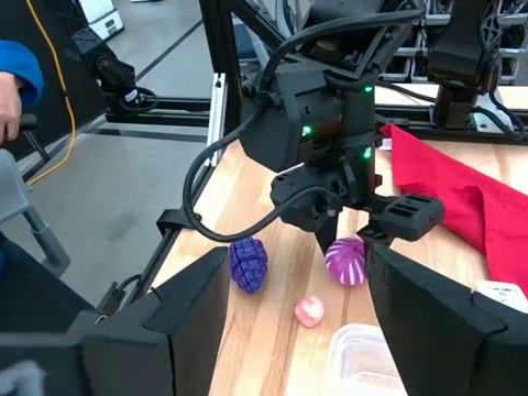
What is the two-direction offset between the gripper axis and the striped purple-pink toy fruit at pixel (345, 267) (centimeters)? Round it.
8 centimeters to the right; 15 centimeters down
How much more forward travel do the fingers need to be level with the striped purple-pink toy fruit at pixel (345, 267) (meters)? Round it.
0.23 meters
